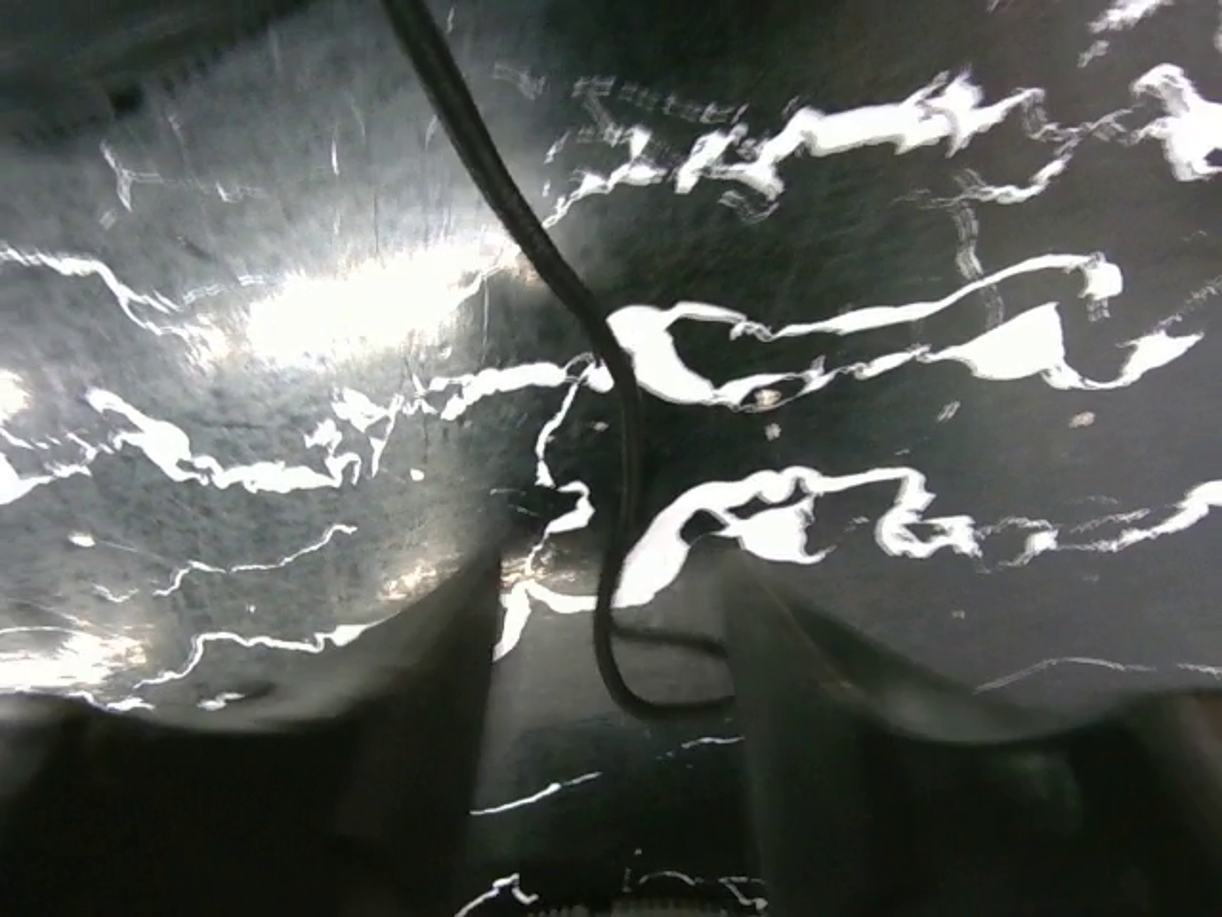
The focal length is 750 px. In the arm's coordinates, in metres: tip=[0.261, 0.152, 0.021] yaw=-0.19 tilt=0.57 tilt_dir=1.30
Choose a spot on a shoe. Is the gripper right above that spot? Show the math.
Shoe: at (79, 58)
Spot straight below the gripper: (606, 537)
Gap right in the image ≈ -0.079 m
Gap up in the image ≈ 0.089 m
Image right, in the arm's axes = (cos(yaw), sin(yaw)) = (cos(-0.19), sin(-0.19)) = (0.982, -0.189)
Image up, in the arm's axes = (-sin(yaw), cos(yaw)) = (0.189, 0.982)
Move = gap right · image right + gap up · image up = -0.079 · (0.982, -0.189) + 0.089 · (0.189, 0.982) = (-0.061, 0.102) m
Target = tip + move = (0.261, 0.152) + (-0.061, 0.102) = (0.200, 0.254) m
Length of the move = √((-0.061)² + 0.102²) = 0.119 m
Lined up (within 0.02 m)? 0.119 ≥ 0.02, so no
